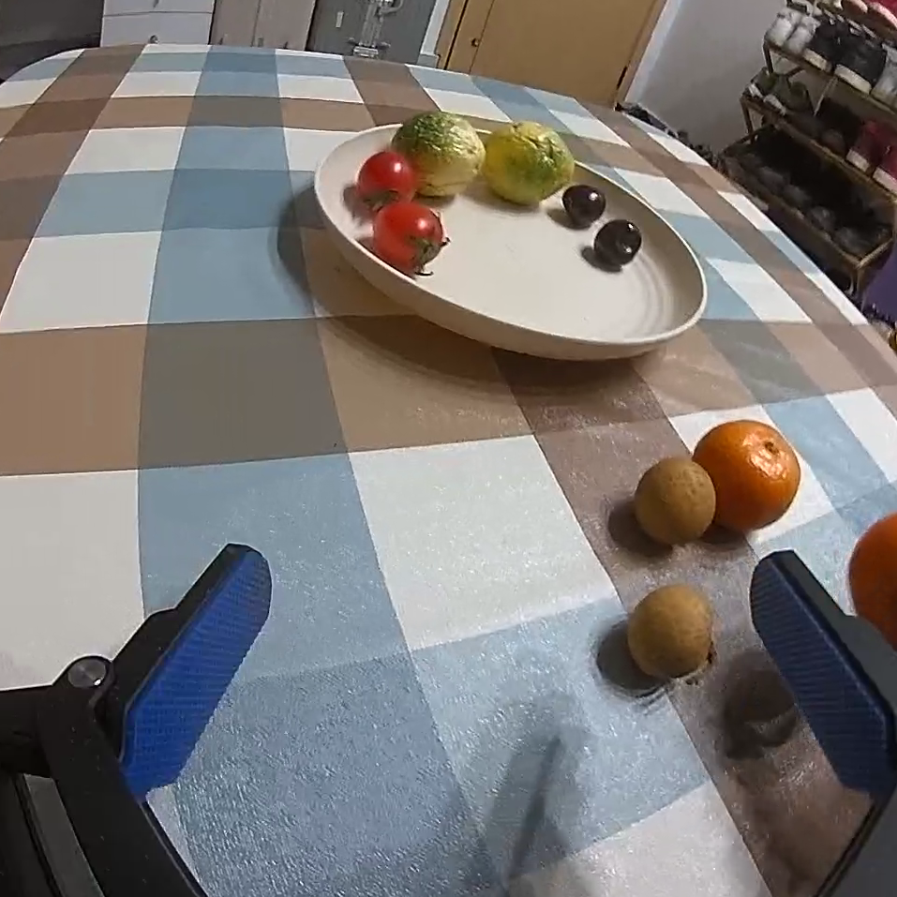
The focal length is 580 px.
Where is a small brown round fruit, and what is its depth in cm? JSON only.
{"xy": [672, 500], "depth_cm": 17.2}
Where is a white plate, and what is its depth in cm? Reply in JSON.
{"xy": [515, 284], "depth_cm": 26.6}
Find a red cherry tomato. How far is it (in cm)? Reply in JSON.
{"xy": [407, 229], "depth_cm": 23.0}
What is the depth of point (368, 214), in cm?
26.7
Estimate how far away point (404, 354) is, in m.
0.21
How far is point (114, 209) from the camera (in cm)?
21.9
